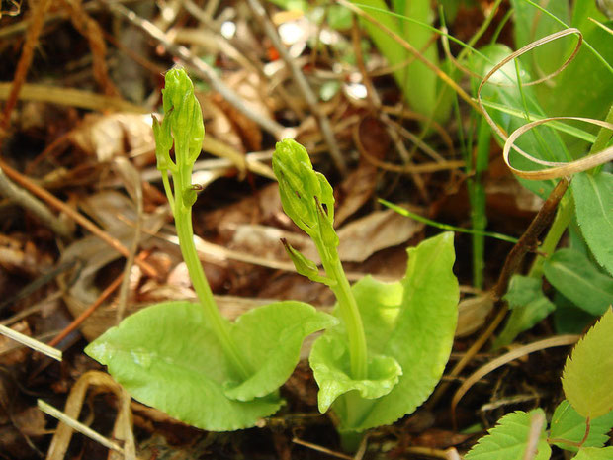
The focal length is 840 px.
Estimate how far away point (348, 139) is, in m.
0.432
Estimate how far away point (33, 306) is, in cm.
35.7
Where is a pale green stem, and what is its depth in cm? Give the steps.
Position in the image: (202, 278)
Opposite edges: (176, 175), (243, 379)
Size in pixels = sqrt((243 - 176)^2 + (379 - 175)^2) = 215 px
Real size: about 7.2 cm
Depth = focal length * real size / size in pixels = 840 * 7.2 / 215 = 28.1 cm
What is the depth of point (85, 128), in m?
0.435
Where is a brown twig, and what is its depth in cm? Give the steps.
Position in the image: (530, 237)
Opposite edges: (493, 295), (567, 178)
Size in pixels = sqrt((567 - 493)^2 + (295 - 178)^2) = 138 px
Real size: about 4.9 cm
Depth = focal length * real size / size in pixels = 840 * 4.9 / 138 = 29.8 cm
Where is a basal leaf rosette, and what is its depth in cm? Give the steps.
Position in the image: (202, 364)
Opposite edges: (91, 356), (334, 322)
Size in pixels = sqrt((334 - 91)^2 + (356 - 322)^2) = 245 px
Real size: about 8.5 cm
Depth = focal length * real size / size in pixels = 840 * 8.5 / 245 = 29.1 cm
